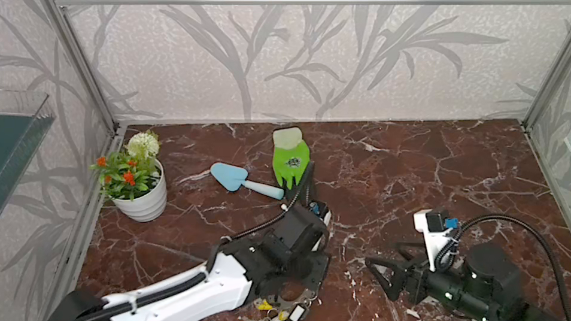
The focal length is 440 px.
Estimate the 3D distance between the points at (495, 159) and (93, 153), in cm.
107.7
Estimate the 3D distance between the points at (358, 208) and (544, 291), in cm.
42.8
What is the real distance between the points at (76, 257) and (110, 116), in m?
0.417
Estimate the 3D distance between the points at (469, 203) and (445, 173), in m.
0.101
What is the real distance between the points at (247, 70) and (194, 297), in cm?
73.9
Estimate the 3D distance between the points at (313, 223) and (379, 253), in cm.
38.0
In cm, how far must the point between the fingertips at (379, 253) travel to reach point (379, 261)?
6.1
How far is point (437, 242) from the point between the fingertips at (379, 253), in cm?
11.4
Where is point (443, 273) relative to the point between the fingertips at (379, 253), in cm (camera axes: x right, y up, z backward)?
8.3, -1.3, 8.5
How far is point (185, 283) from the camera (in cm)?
51.2
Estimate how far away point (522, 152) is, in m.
1.172
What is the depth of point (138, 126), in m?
1.214
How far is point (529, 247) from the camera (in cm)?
99.3
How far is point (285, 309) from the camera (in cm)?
86.0
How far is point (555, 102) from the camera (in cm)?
116.8
